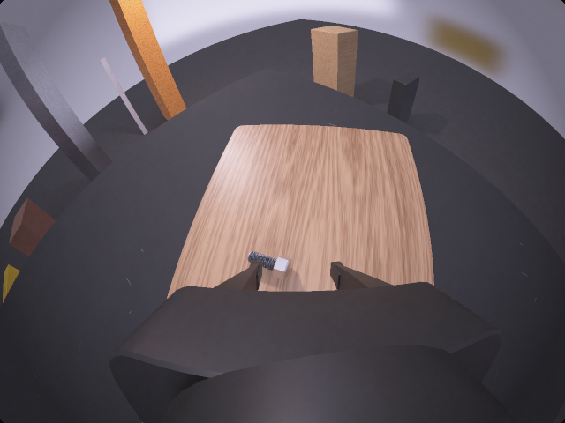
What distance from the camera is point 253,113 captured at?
0.347 metres

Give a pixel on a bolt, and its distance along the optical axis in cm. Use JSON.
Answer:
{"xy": [272, 263], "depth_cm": 19.0}

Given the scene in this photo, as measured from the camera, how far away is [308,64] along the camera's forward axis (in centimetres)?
205.4

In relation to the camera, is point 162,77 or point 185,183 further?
point 162,77

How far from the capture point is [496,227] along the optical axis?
7.22 inches

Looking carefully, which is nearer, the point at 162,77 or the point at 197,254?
the point at 197,254

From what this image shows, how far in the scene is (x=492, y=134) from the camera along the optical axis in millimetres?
1239

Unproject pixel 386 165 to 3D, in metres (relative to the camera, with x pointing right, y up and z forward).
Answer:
(0.131, 0.059, 0.251)

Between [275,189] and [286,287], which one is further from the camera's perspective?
[275,189]

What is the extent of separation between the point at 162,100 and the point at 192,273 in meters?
1.572

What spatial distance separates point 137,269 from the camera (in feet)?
0.713

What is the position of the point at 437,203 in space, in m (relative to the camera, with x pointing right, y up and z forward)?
(0.185, 0.010, 0.215)

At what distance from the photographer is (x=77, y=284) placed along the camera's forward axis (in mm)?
212

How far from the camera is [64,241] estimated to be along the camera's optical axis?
258mm

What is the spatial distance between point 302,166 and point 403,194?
0.127 meters

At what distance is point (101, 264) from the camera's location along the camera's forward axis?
8.88 inches

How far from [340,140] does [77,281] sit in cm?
44.7

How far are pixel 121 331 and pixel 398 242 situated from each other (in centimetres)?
32.3
